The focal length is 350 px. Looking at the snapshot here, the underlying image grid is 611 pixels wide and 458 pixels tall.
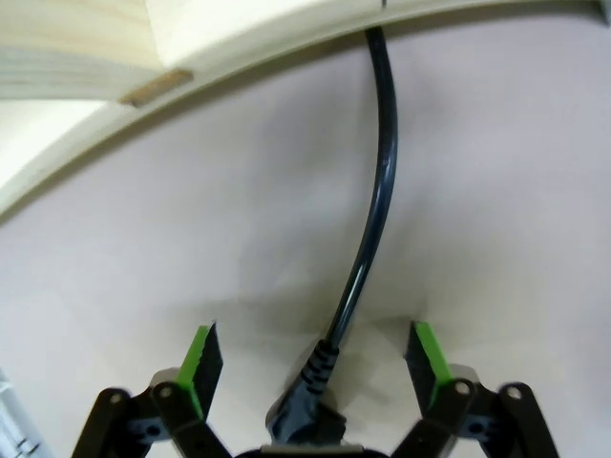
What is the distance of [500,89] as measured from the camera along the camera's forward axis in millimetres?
114

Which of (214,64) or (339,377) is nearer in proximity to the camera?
(214,64)

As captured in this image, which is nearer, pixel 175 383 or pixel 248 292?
pixel 175 383

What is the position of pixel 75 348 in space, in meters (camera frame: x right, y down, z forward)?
(-0.170, 0.083, 0.207)

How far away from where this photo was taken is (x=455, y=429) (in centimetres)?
7.4

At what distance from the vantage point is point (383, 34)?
11.5cm

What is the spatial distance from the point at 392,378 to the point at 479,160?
10.8 cm

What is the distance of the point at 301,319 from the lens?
0.158m

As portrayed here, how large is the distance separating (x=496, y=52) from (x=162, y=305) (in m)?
0.201

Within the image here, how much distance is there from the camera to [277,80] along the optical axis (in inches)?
5.21

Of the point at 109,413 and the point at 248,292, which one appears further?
the point at 248,292

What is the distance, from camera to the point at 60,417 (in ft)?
0.822

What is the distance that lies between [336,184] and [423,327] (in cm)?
6.6

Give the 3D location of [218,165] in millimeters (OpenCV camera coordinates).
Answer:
(-39, -31, 147)

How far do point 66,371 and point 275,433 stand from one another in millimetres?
197

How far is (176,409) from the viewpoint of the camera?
8.6cm

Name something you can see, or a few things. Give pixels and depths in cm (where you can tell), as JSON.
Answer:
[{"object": "table", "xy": [142, 238], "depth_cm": 16.6}, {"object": "cable", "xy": [382, 163]}, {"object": "shelf", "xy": [87, 47], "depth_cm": 4.9}]

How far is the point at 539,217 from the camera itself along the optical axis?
0.123 metres
